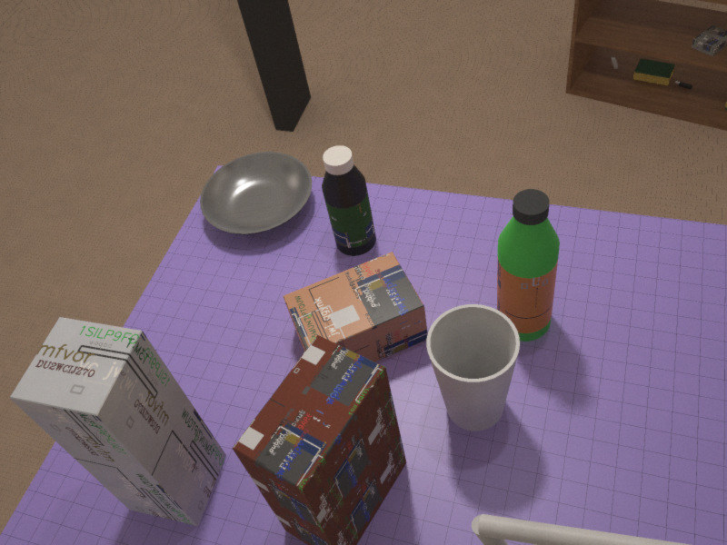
Q1. What is the depth value of the spot at (x=90, y=347) (millimetres)? No need to be exact.
A1. 516

Q2. Determine the distance from the bottle at (x=347, y=203) to the box at (x=123, y=418). (Unit: millimetres) No need to be exact.
A2. 337

Q3. Which is nearer in depth, the bottle at (x=347, y=203) or the box at (x=123, y=418)?
A3. box

Q4. Range to the spot at (x=221, y=446) (millimetres)? No need to be exact.
A4. 693

